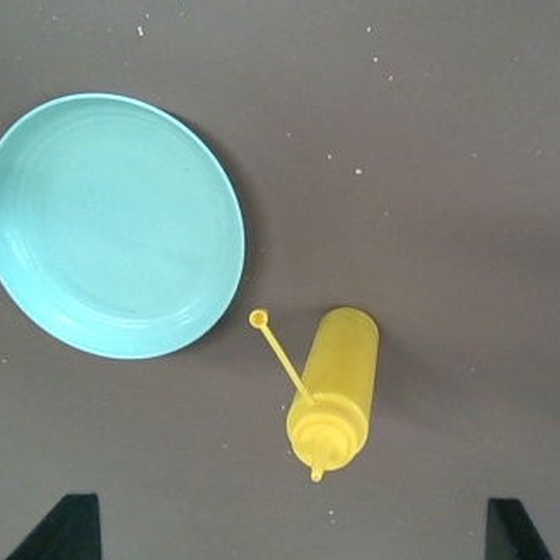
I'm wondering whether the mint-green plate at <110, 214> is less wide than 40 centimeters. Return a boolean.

true

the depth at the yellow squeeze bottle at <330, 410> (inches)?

14.5 inches

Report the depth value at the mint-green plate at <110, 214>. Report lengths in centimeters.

49.7 centimeters

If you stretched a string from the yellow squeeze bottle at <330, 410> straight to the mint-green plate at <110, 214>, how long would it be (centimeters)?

24.4 centimeters

